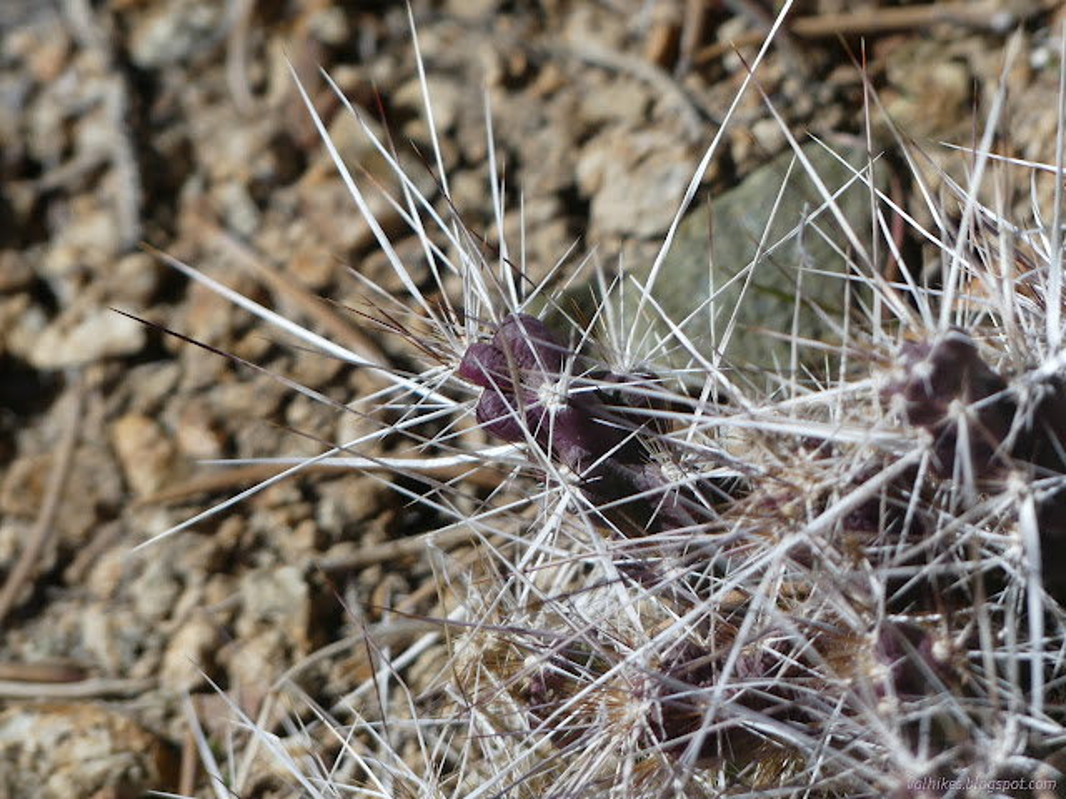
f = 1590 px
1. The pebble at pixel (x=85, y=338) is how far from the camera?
0.201 meters.
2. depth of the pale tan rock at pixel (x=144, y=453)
0.192 meters.
